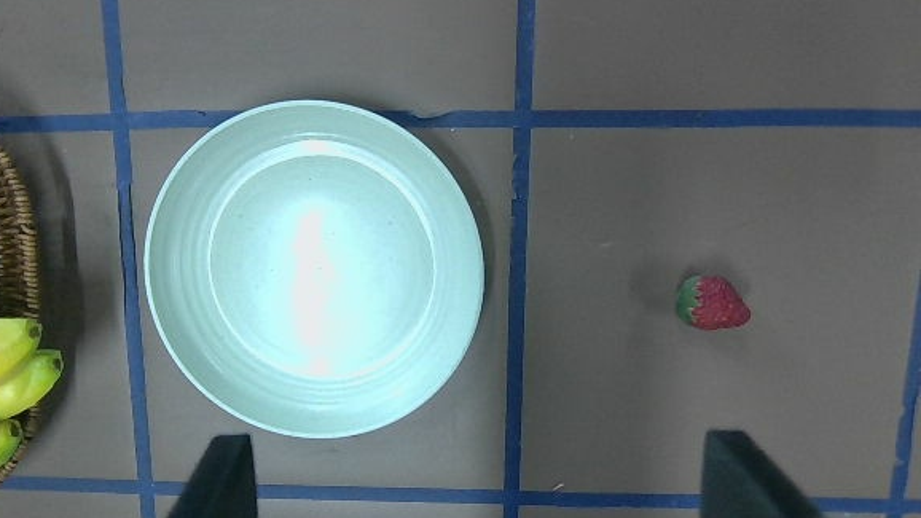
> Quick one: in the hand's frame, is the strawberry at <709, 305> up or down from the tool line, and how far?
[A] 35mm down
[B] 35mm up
[A]
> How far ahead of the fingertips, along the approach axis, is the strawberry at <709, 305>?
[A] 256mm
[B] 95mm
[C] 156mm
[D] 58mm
[A]
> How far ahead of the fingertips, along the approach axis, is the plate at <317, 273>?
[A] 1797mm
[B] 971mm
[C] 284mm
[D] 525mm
[C]
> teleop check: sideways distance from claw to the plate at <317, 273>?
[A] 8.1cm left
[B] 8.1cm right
[A]
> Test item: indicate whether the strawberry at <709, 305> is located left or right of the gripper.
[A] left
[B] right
[B]
